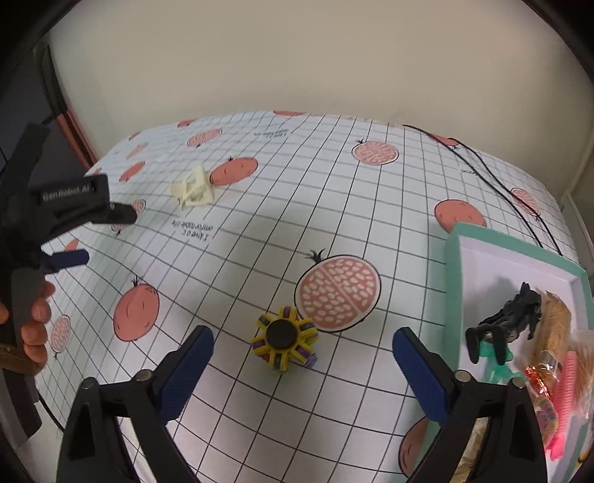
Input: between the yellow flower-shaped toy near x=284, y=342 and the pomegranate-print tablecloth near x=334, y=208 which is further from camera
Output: the pomegranate-print tablecloth
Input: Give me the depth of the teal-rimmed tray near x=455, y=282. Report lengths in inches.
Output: 5.6 inches
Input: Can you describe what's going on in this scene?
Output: A white cloth with a black grid and pink fruit prints covers a surface, with a yellow and purple toy-like object with a dark center lying on it between two gripper fingers. A teal-rimmed tray of assorted items sits on the right, and a crumpled pale item lies farther back. On the left, a hand is near another black gripper device.
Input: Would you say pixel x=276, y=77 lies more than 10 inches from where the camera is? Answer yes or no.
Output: yes
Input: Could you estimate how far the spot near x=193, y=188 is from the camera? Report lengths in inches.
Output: 8.9 inches
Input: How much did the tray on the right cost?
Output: Can't tell from the photo.
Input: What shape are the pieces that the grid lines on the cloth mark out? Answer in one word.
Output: Squares
